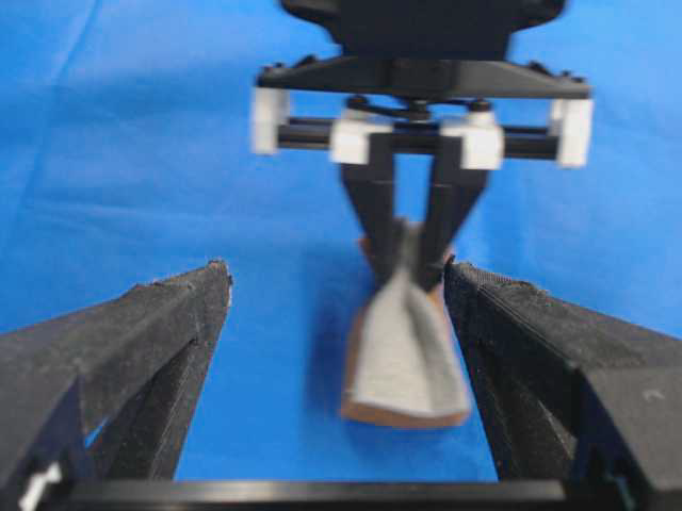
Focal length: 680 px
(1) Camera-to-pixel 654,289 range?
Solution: 36.7 centimetres
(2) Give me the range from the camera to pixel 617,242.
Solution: 38.3 centimetres
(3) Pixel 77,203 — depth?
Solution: 38.4 centimetres
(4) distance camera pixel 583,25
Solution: 47.5 centimetres
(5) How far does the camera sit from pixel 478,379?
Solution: 13.9 centimetres
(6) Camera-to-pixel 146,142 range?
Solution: 40.9 centimetres
